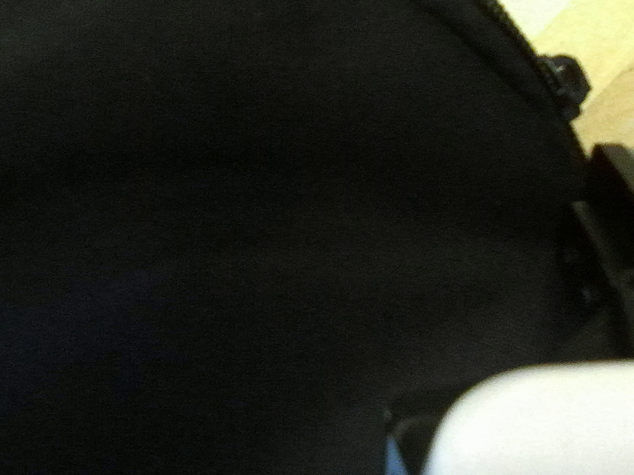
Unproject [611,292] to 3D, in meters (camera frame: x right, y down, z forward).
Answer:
(0.048, 0.009, 0.125)

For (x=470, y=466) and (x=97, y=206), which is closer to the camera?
(x=470, y=466)

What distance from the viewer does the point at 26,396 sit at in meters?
0.143

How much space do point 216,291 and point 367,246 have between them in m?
0.030

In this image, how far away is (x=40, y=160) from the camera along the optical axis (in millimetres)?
142

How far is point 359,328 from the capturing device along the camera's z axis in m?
0.146

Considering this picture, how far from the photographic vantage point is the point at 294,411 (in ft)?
0.475

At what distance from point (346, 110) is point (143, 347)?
0.059 metres

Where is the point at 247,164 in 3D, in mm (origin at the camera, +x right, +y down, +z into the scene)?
(-13, -14, 145)

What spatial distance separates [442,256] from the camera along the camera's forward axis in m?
0.148

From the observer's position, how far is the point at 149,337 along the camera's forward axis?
0.144m

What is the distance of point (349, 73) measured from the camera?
0.470ft

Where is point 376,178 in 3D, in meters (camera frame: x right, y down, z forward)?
(0.012, -0.012, 0.148)

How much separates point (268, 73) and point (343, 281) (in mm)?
42

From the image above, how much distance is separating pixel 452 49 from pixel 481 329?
54mm

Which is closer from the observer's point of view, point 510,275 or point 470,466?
point 470,466

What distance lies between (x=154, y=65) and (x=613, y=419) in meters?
0.099

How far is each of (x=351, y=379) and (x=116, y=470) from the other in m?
0.046

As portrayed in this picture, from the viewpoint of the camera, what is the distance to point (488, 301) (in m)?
0.146

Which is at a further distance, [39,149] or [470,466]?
[39,149]

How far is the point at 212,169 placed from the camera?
0.476 feet
